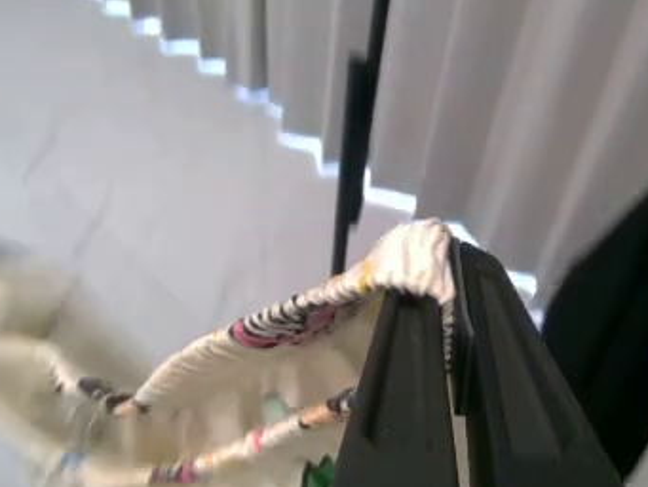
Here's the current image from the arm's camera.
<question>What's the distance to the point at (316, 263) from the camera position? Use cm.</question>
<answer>Around 156 cm.</answer>
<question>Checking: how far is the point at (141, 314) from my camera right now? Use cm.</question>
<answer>141 cm from the camera.</answer>
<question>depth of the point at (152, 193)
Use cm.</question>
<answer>Close to 170 cm.</answer>
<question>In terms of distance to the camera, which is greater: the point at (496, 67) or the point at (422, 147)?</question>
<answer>Probably the point at (422, 147).</answer>
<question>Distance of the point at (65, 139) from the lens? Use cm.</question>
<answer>Somewhere near 183 cm.</answer>
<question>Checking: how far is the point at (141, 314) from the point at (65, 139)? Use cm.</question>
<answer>That's roughly 69 cm.</answer>
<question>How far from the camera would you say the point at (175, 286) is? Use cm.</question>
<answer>Somewhere near 148 cm.</answer>
